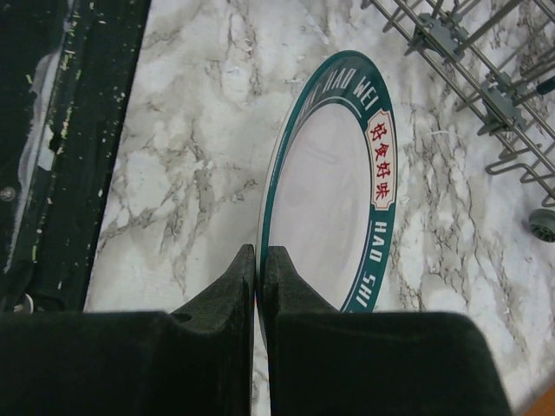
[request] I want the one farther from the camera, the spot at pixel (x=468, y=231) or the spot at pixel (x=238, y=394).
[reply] the spot at pixel (x=468, y=231)
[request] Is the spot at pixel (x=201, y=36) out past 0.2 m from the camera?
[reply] yes
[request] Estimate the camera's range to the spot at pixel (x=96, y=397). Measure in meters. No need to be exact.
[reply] around 0.03 m
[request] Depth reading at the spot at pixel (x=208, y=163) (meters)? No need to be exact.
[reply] around 0.32 m
